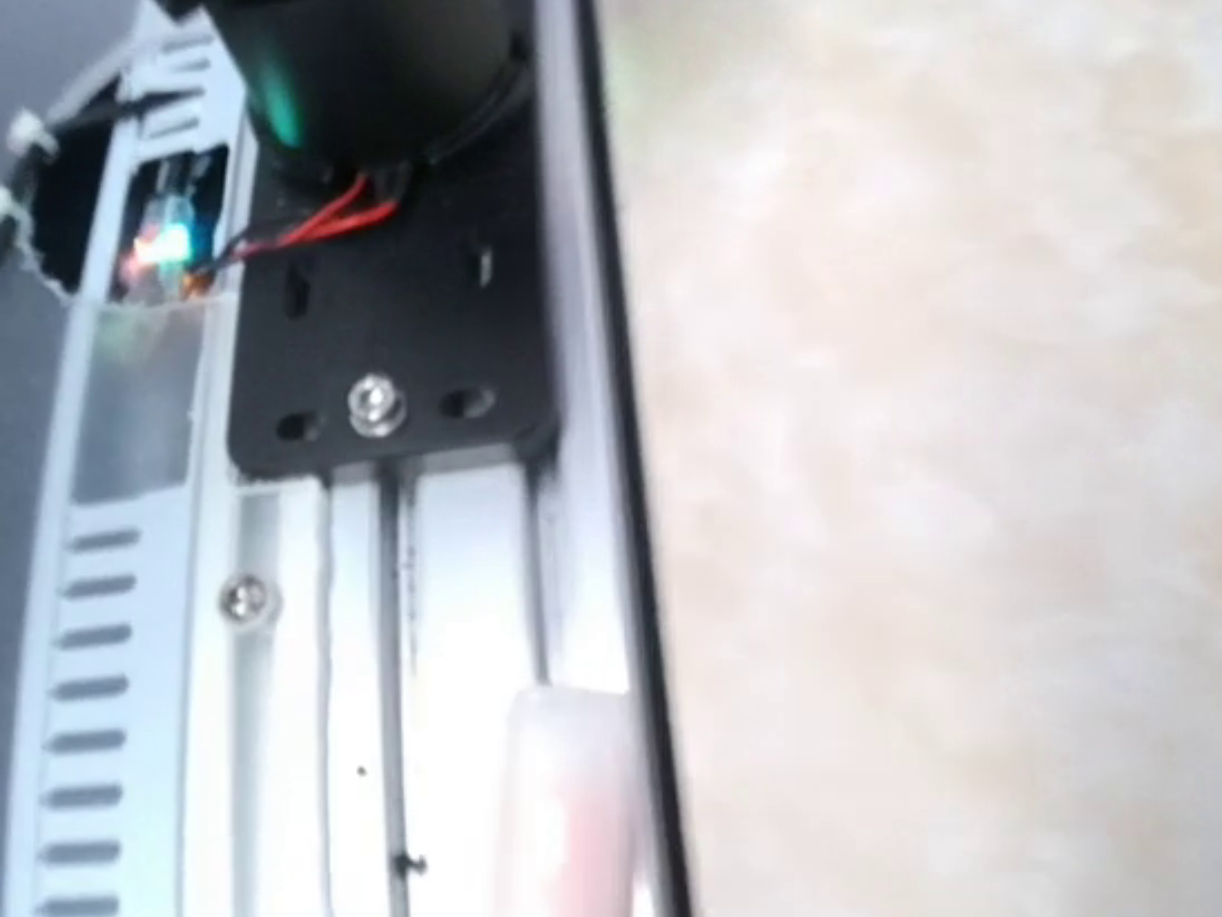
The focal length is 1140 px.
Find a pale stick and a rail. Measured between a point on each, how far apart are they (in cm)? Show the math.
Pale stick: at (569, 840), depth ≈ 19.1 cm
Rail: at (337, 726), depth ≈ 20.5 cm
Gap in the image plane ≈ 4.8 cm
Depth gap = 20.5 - 19.1 = 1.4 cm
Straight-line distance = sqrt(gap in the image plane^2 + depth gap^2) = sqrt(4.8^2 + 1.4^2) = 5.0 cm
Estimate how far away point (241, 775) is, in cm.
20.1
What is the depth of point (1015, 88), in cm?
26.4
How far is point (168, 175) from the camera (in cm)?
27.0
